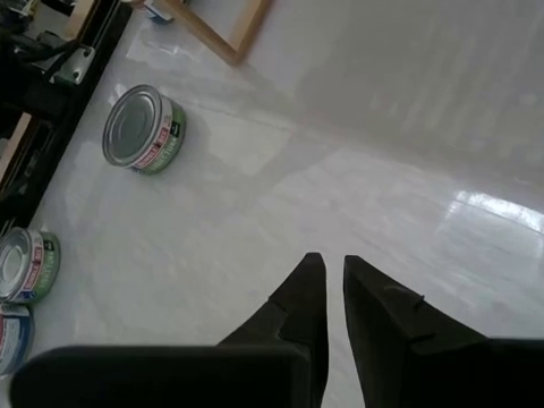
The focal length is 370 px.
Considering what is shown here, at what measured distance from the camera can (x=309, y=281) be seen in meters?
0.084

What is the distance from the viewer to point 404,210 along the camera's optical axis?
0.773ft

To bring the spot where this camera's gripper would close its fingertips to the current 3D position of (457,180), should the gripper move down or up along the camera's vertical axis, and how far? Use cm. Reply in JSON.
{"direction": "up", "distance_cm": 3.4}

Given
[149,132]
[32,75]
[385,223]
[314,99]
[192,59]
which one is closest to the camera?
[385,223]

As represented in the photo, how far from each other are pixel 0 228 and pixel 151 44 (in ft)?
0.997

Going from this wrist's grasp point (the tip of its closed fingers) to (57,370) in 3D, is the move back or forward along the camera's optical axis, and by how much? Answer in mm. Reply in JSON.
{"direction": "back", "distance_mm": 71}

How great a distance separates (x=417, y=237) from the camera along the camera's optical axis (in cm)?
22.6

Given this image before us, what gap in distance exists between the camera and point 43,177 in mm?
494

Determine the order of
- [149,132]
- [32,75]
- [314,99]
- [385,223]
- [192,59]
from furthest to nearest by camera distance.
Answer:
1. [32,75]
2. [192,59]
3. [149,132]
4. [314,99]
5. [385,223]

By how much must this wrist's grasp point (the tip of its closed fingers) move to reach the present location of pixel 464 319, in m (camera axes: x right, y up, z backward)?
(0.091, -0.047, -0.093)

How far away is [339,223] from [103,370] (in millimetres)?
231

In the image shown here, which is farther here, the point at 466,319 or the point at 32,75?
the point at 32,75

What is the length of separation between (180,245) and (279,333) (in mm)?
291

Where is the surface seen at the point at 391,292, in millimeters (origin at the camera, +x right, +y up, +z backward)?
(26, -19, -77)

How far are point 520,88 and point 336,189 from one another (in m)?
0.133

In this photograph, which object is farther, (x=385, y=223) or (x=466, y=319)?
(x=385, y=223)

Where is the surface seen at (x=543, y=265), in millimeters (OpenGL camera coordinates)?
(147, -33, -186)

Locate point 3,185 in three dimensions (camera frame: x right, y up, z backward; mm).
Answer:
(-373, 26, -536)

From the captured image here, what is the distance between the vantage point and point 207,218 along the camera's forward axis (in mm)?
330

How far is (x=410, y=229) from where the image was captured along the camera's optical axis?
23.0cm

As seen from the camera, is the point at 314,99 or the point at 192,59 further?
the point at 192,59

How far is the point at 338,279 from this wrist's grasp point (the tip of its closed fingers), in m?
0.147

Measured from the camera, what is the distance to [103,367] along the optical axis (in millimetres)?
36

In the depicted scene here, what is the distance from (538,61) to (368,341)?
22.7cm

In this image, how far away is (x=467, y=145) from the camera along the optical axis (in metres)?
0.223

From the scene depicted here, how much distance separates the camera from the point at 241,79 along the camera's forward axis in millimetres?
351
